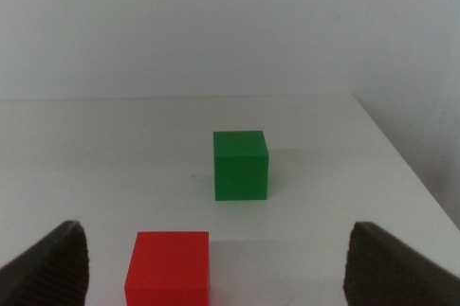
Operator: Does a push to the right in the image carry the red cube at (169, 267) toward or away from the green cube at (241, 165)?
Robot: toward
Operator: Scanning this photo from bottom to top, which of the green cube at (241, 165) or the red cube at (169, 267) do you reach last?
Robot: the green cube
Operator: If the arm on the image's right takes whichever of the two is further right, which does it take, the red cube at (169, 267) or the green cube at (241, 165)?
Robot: the green cube
